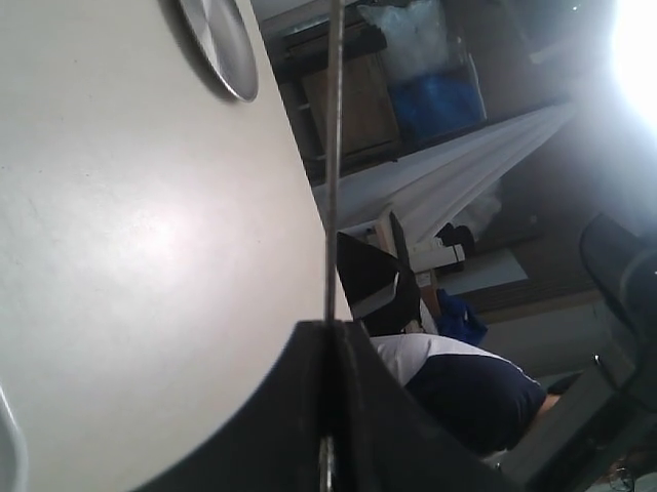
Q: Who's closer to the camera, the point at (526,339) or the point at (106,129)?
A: Between the point at (526,339) and the point at (106,129), the lens is nearest to the point at (106,129).
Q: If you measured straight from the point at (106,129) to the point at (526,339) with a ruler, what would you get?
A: A string stretched from the point at (106,129) to the point at (526,339) would measure 11.3 ft.
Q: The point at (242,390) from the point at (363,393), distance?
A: A straight line from the point at (242,390) to the point at (363,393) would be 1.2 ft long.
